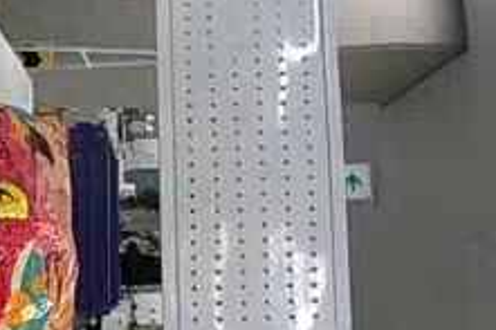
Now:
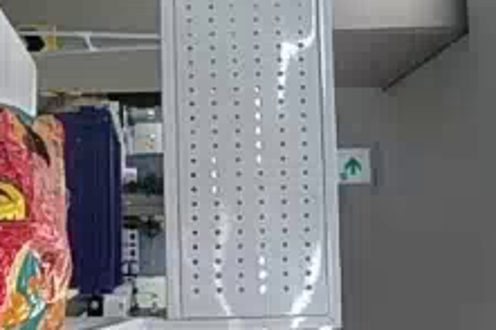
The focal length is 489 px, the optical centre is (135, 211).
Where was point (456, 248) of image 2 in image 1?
[460, 265]
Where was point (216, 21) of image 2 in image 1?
[215, 32]
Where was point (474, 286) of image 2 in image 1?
[479, 304]
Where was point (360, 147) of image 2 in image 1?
[360, 162]
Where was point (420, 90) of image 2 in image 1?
[420, 106]
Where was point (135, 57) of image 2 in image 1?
[132, 73]
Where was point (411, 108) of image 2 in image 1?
[411, 124]
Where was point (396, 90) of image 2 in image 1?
[394, 108]
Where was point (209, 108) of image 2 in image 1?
[208, 125]
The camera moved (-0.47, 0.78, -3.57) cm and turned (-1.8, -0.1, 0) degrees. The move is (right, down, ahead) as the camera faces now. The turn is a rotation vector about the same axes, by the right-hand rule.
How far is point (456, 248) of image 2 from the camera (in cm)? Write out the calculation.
Match in image 1: (460, 265)
Lens distortion: small
With the camera's turn undone = (460, 265) rotated by (1.8, 0.1, 0) degrees = (460, 250)
Disparity in x = 460 − 456 = 4 px, too small to triangulate
Depth by eye ≈ 229.5 cm
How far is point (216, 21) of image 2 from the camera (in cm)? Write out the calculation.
Match in image 1: (215, 32)
Lens distortion: small
With the camera's turn undone = (215, 32) rotated by (1.8, 0.1, 0) degrees = (217, 14)
Disparity in y = 14 − 21 = -7 px, too small to triangulate
Depth by eye ≈ 55.1 cm
